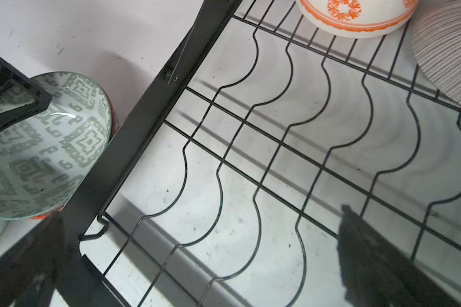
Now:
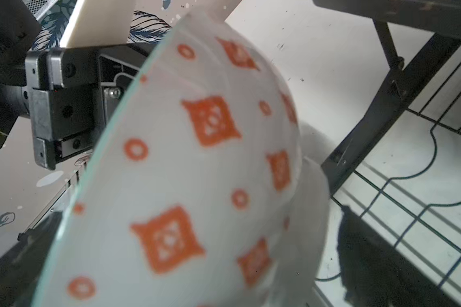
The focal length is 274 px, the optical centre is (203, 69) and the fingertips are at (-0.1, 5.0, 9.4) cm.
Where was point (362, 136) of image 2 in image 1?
[194, 46]
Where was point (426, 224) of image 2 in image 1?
[252, 125]
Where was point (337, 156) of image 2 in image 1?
[168, 73]
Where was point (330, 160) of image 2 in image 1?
[160, 79]
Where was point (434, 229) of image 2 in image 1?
[259, 128]
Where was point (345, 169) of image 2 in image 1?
[177, 87]
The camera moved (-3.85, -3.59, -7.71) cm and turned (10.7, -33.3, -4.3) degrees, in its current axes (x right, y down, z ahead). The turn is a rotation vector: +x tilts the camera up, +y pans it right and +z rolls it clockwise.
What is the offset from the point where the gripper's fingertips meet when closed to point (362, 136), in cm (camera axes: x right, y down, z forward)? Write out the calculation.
In image 1: (194, 46)
Lens distortion: small, but non-square pixels can throw off triangulation
Depth: about 28.0 cm
Right of the camera: about 16.4 cm
Down from the camera: about 6.5 cm
From the fingertips = (right, down, depth) - fingertips = (16.4, 6.5, 28.0) - (-0.1, 5.0, 9.4) = (16.5, 1.5, 18.6) cm
Would the fingertips close on that exact spot? no
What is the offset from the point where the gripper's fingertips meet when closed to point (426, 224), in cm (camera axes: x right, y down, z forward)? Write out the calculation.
In image 1: (252, 125)
Lens distortion: small
Corrected for the turn = (252, 125) rotated by (-10.7, 33.3, 4.3) degrees = (466, 228)
Disparity in x = 466 - 426 = 40 px
Pixels from centre = 466 - 203 = 263 px
Depth = (focal length * move right - pixels from centre * move ahead) / disparity = (274 * (-3.85) - 263 * (-7.71)) / 40 = (-1054.9 - (-2027.73)) / 40 = 972.83 / 40 = 24.3 cm
Right of the camera: about 19.9 cm
Down from the camera: about 13.0 cm
From the fingertips = (right, down, depth) - fingertips = (19.9, 13.0, 24.3) - (-0.1, 5.0, 9.4) = (20.0, 8.0, 14.9) cm
Would the fingertips close on that exact spot? no
